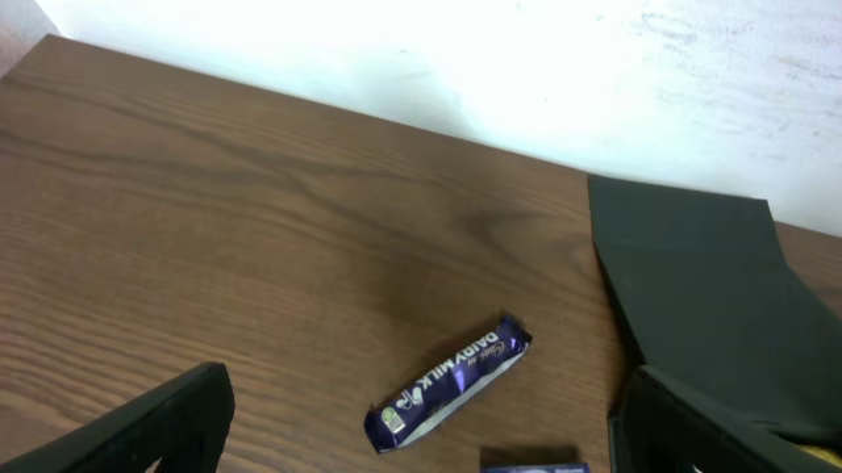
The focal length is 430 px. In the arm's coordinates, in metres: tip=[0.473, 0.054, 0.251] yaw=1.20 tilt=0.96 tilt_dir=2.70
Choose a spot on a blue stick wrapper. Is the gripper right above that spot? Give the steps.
Blue stick wrapper: pixel (399, 422)
Spot straight below the gripper: (387, 443)
Error right in the image ≈ 0.008 m
Error up in the image ≈ 0.014 m
Image right, in the arm's axes = (cos(yaw), sin(yaw)) = (cos(1.20), sin(1.20)) = (0.362, 0.932)
Image up, in the arm's axes = (-sin(yaw), cos(yaw)) = (-0.932, 0.362)
Move = error right × image right + error up × image up = 0.008 × (0.362, 0.932) + 0.014 × (-0.932, 0.362) = (-0.010, 0.013) m
New position = tip + move = (0.473, 0.054) + (-0.010, 0.013) = (0.463, 0.067) m
Distance to move = √((-0.010)² + 0.013²) = 0.016 m
Lined up (within 0.02 m)? 0.016 < 0.02, so yes
